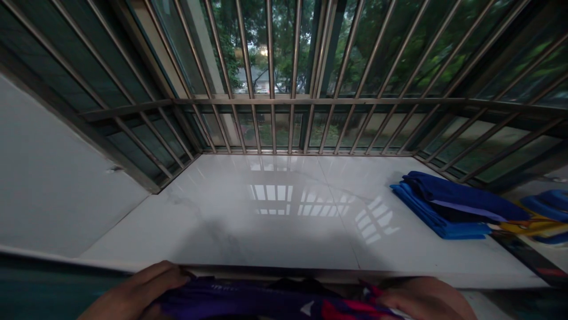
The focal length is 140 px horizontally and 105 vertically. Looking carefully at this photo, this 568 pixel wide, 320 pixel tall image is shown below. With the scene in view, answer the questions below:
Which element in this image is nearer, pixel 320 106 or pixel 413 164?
pixel 320 106

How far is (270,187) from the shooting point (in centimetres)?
127.9

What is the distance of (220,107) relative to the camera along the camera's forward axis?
748 mm

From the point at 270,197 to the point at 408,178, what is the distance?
112.2 cm

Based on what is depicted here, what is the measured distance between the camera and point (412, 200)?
53.9cm

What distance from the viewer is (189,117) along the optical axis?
82.5 cm

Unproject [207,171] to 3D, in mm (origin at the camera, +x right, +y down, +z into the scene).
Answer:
(-550, 162, 1043)

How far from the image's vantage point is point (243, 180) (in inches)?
46.63

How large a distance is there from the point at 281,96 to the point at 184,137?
25.30 inches

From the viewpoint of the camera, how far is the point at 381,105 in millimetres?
732

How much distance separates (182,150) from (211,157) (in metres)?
0.200

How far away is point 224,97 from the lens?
0.708 metres

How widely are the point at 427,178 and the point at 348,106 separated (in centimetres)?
52.7

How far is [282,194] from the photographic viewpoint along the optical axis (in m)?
1.335

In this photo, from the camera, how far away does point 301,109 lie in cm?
73.2

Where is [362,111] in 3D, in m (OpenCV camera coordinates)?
(0.428, -0.301, 0.715)

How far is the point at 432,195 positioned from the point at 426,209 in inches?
3.53

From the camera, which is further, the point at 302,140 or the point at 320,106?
the point at 302,140

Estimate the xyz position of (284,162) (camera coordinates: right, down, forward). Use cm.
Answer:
(3.6, 6.8, 101.0)

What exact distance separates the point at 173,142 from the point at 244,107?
45.3 cm
